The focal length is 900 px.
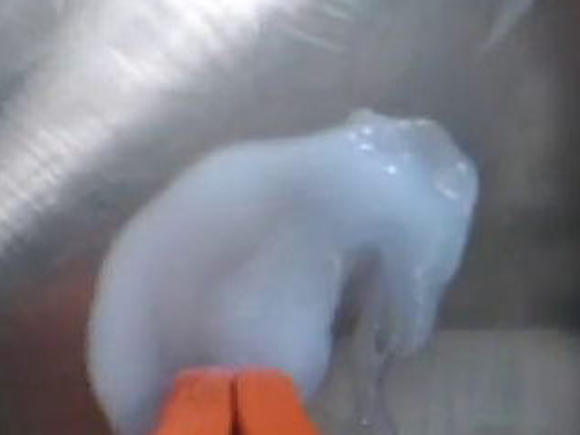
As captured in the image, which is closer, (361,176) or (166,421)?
(166,421)

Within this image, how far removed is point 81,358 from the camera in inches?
4.59

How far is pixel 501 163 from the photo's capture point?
0.417 ft

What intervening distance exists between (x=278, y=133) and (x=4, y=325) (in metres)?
0.043

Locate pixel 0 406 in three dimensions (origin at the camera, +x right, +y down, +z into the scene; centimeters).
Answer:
(-3.7, 2.4, 11.5)

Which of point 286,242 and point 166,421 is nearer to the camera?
point 166,421

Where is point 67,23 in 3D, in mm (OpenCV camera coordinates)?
(-27, -23, 107)

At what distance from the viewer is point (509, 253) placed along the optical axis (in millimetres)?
131

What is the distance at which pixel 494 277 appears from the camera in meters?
0.131

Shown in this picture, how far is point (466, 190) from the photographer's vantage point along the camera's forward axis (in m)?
0.127

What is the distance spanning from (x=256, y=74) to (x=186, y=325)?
3.4cm

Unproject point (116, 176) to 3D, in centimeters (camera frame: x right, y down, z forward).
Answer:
(-2.2, -0.5, 11.3)

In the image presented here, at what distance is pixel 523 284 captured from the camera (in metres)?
0.132

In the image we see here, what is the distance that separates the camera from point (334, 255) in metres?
0.124

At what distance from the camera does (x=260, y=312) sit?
122 millimetres

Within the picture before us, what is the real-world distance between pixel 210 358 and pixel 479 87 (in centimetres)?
5.1

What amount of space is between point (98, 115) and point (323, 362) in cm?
4.6

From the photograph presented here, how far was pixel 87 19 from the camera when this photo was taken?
10.7 cm

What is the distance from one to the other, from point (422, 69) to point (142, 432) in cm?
6.1

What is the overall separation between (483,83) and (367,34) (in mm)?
18
